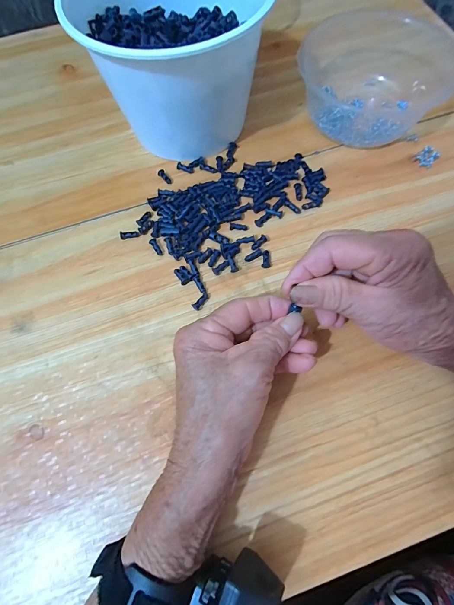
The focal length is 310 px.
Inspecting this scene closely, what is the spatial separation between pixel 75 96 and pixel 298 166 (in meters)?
0.270

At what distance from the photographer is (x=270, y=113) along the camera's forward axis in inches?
13.41

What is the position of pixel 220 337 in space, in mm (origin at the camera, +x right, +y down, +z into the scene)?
(-4, 22, 195)

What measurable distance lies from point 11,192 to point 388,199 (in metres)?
0.373

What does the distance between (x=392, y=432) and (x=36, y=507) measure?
269 millimetres

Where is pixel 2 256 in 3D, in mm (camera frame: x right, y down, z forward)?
(-209, -42, 286)

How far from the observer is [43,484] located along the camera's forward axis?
0.759 ft

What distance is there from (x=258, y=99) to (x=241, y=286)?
0.233 metres

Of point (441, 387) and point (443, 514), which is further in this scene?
point (441, 387)

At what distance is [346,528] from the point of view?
0.683 ft

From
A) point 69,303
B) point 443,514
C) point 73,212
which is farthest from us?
point 73,212

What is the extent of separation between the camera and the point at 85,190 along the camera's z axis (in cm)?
30.5

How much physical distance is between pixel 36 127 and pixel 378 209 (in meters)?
0.372

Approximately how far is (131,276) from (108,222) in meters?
0.064

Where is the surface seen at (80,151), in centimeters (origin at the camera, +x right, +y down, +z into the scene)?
(-15.3, -15.8, 32.1)

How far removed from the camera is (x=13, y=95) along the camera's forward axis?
359mm

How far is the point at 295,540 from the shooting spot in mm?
206

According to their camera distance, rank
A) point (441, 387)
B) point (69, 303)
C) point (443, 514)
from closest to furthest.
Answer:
point (443, 514), point (441, 387), point (69, 303)

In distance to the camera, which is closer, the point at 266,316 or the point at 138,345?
the point at 266,316

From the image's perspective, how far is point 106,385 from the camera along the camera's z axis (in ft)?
0.801

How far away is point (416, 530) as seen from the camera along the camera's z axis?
207mm

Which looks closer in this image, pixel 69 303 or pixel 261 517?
pixel 261 517

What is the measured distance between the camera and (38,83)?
0.365 meters
